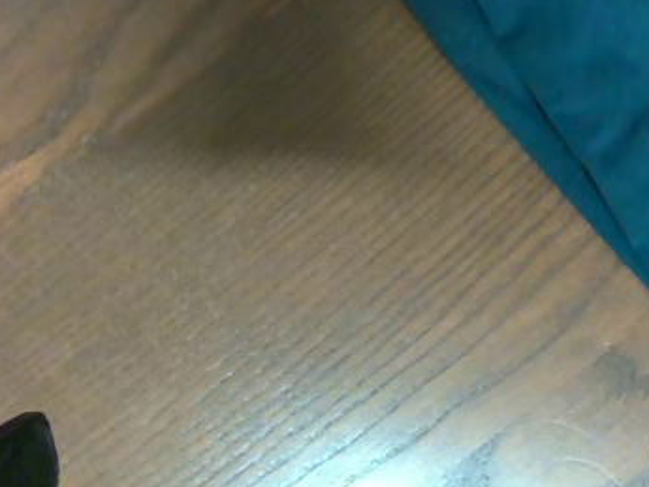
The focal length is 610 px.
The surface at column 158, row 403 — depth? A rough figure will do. Approximately 24 cm.
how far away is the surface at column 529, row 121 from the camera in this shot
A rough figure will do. Approximately 23 cm.
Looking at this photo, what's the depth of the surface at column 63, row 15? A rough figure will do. Approximately 24 cm.
